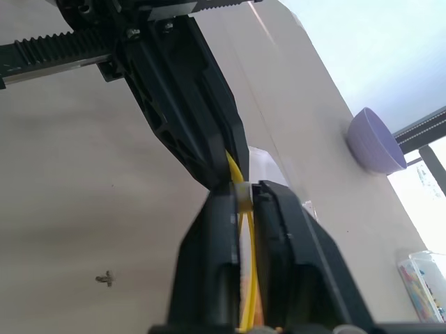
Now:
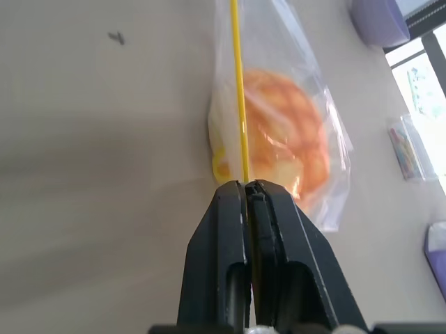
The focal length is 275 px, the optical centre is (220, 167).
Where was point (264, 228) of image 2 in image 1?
on the gripper
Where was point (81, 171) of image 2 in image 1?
out of view
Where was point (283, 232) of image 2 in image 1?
on the gripper
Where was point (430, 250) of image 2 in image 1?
out of view
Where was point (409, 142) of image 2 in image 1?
[421, 282]
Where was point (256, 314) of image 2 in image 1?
on the gripper
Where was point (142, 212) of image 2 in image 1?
out of view
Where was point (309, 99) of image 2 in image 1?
hidden
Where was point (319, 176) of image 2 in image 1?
out of view
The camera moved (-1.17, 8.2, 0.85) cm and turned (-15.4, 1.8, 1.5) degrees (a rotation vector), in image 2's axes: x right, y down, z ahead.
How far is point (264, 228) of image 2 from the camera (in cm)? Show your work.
In image 1: it moves with the camera, so can't triangulate
Estimated depth ≈ 6.8 cm
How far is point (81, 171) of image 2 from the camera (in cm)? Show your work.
In image 1: out of view, so can't triangulate
Estimated depth ≈ 10.8 cm
